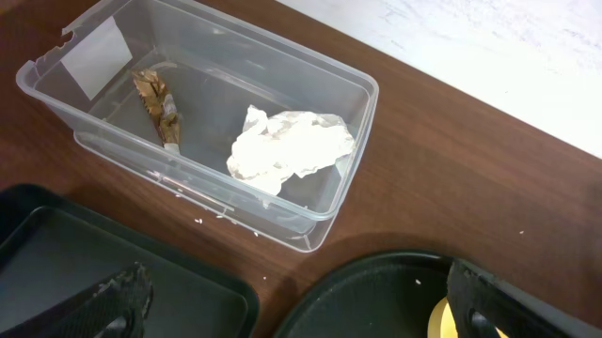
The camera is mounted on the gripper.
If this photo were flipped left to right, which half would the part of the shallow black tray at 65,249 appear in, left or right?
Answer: right
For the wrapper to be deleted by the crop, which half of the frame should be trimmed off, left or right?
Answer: left
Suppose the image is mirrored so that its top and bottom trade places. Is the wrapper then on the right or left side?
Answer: left
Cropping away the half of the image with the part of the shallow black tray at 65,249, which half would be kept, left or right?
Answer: right
